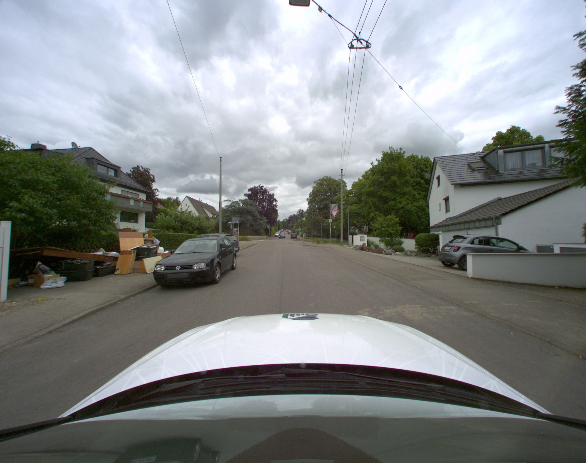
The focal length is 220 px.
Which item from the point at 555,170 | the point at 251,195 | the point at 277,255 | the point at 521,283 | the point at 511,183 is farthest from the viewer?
the point at 251,195

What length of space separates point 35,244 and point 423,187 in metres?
44.2

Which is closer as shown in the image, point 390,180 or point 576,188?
point 576,188

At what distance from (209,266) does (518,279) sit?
9679 millimetres

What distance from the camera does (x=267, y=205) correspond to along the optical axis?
2846 inches

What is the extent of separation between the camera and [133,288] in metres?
6.05

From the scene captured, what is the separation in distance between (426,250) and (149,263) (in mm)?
22329

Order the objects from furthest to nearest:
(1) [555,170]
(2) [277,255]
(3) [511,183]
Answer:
(3) [511,183]
(2) [277,255]
(1) [555,170]

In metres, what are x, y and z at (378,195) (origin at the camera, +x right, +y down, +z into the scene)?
(11.26, -4.76, 30.49)

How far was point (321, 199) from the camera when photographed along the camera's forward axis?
5735cm

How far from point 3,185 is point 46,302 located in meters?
3.10

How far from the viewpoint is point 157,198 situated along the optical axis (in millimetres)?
68812

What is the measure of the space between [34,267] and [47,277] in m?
1.33

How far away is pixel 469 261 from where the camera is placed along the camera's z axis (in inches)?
278

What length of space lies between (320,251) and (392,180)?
17.6m

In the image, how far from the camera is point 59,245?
7.46 m

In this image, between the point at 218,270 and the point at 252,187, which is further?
the point at 252,187

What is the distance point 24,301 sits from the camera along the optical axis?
4702mm

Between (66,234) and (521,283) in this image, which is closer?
(521,283)

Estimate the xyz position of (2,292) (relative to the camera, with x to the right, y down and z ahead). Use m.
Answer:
(-6.18, 1.30, 4.60)

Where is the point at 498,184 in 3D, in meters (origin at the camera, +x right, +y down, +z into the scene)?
(14.86, -3.32, 16.21)

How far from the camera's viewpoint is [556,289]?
6465 mm

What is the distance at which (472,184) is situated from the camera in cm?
1646
